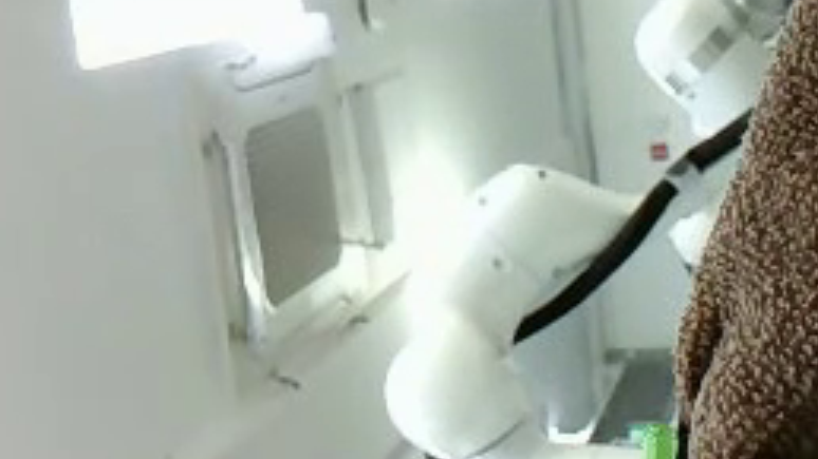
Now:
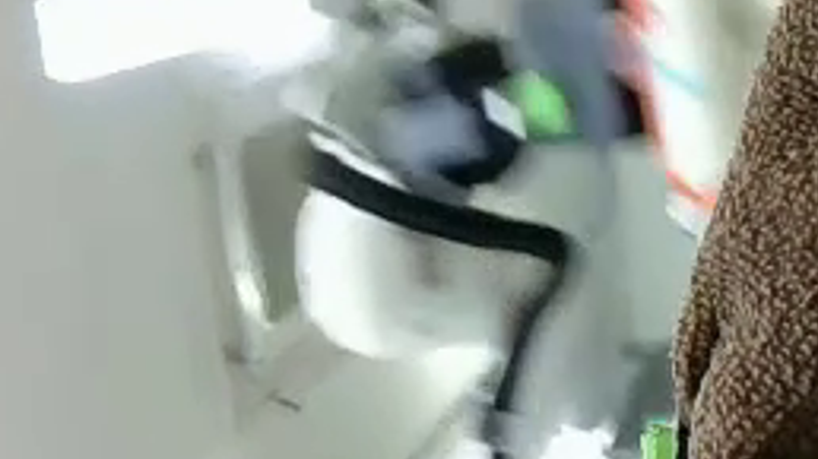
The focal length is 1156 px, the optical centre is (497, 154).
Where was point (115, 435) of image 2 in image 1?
[129, 400]
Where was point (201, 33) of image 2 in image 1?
[208, 29]
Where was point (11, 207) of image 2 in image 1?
[37, 186]
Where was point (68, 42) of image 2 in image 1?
[89, 35]
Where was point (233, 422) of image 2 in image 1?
[235, 394]
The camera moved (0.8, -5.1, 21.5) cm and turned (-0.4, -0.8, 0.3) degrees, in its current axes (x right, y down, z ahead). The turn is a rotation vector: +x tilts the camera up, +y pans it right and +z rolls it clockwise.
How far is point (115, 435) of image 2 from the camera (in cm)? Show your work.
In image 1: (129, 400)
Lens distortion: too large to triangulate
Depth ≈ 241.4 cm
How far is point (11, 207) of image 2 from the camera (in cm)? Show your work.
In image 1: (37, 186)
Lens distortion: too large to triangulate
Depth ≈ 219.1 cm
